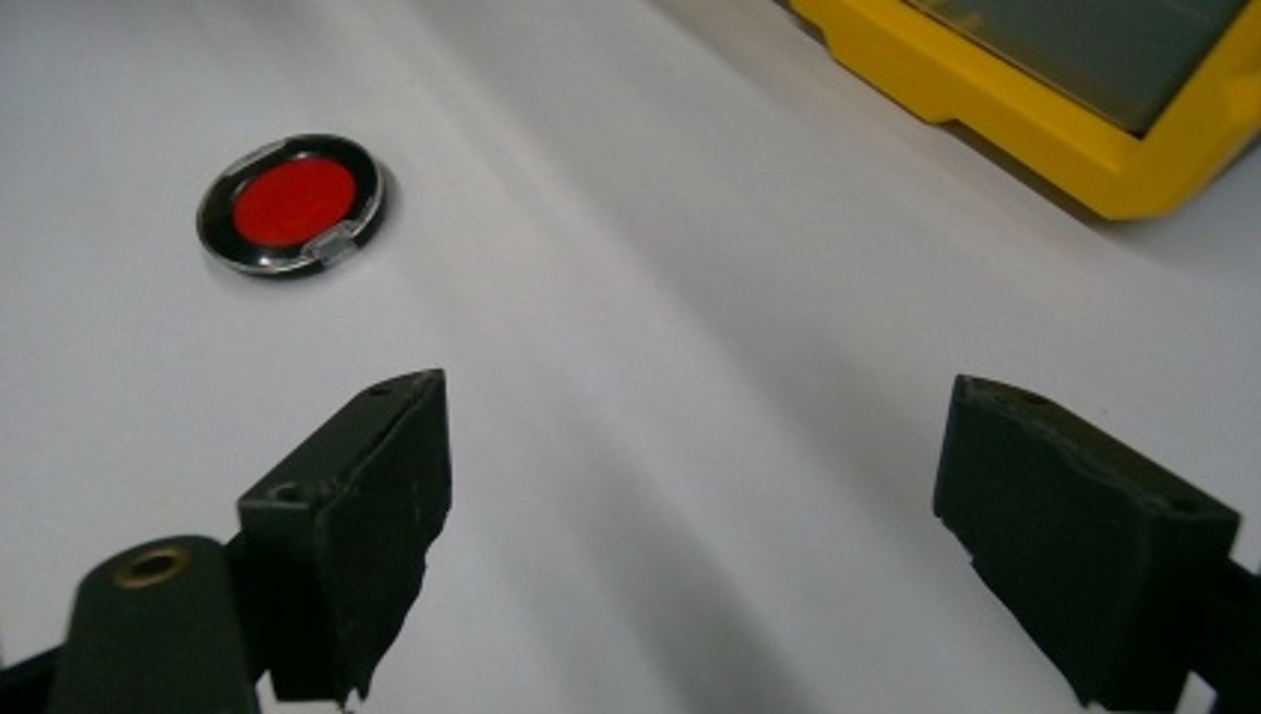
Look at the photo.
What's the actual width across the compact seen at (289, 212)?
0.06 m
